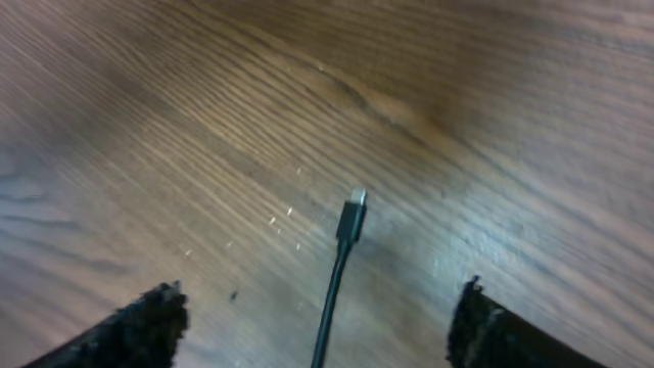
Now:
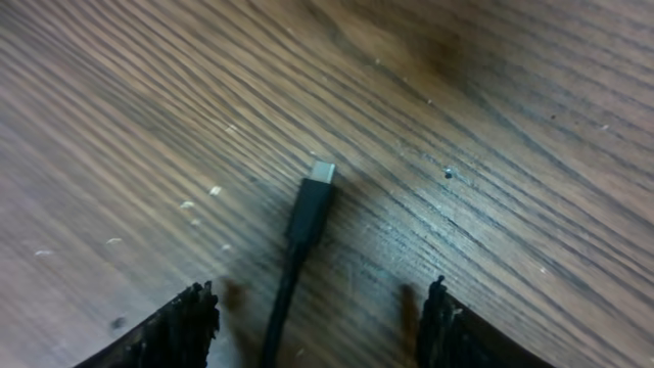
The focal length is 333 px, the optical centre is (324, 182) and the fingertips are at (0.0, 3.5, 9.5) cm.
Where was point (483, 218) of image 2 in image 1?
[469, 224]
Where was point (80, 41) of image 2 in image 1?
[204, 121]
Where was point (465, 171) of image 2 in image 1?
[455, 192]
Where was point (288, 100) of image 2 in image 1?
[334, 150]
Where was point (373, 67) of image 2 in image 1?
[389, 125]
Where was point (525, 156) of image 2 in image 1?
[498, 180]
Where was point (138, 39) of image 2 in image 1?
[238, 116]
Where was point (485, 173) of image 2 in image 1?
[470, 193]
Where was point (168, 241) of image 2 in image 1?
[261, 244]
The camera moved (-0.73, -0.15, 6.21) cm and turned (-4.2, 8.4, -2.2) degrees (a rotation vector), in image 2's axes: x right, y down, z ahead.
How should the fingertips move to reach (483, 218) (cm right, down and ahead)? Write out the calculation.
Match in image 1: (469, 224)
Lens distortion: small
With the camera's turn undone = (469, 224) rotated by (4.2, -8.4, 2.2) degrees = (412, 202)
Shift in x = 412 − 483 = -71 px
Pixels from centre = 412 − 324 = 88 px
Depth = (focal length × move right − pixels from centre × move ahead) ÷ shift = (333 × (-0.73) − 88 × 6.21) ÷ (-71) = (-243.09 − 546.48) ÷ (-71) = -789.57 ÷ (-71) = 11.1 cm
Right of the camera = (x − centre x) × depth ÷ focal length = (483 − 324) × 11.1 ÷ 333 = 5.3 cm
Down from the camera = (y − centre y) × depth ÷ focal length = (218 − 182) × 11.1 ÷ 333 = 1.2 cm
Offset = (right, down, depth) − fingertips = (5.3, 1.2, 11.1) − (0.0, 3.5, 9.5) = (5.3, -2.3, 1.6) cm
Between the fingers? no
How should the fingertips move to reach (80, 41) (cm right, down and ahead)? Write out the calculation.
Match in image 1: (204, 121)
Lens distortion: small
With the camera's turn undone = (204, 121) rotated by (4.2, -8.4, 2.2) degrees = (146, 84)
Shift in x = 146 − 80 = 66 px
Pixels from centre = 146 − 324 = -178 px
Depth = (focal length × move right − pixels from centre × move ahead) ÷ shift = (333 × (-0.73) − (-178) × 6.21) ÷ 66 = (-243.09 − (-1105.38)) ÷ 66 = 862.29 ÷ 66 = 13.1 cm
Right of the camera = (x − centre x) × depth ÷ focal length = (80 − 324) × 13.1 ÷ 333 = -9.6 cm
Down from the camera = (y − centre y) × depth ÷ focal length = (41 − 182) × 13.1 ÷ 333 = -5.5 cm
Offset = (right, down, depth) − fingertips = (-9.6, -5.5, 13.1) − (0.0, 3.5, 9.5) = (-9.6, -9.0, 3.6) cm
Between the fingers? no
